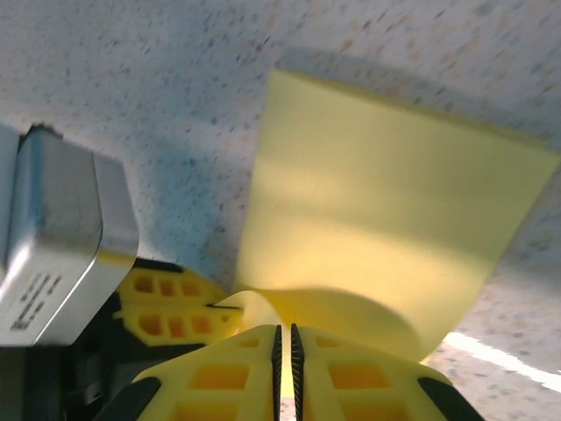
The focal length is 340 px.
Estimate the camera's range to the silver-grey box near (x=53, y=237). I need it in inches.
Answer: Around 2.9 in
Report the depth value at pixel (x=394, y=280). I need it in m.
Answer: Around 0.128 m
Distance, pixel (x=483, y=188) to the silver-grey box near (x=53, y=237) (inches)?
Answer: Around 4.6 in
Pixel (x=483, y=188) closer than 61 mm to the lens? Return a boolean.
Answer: False
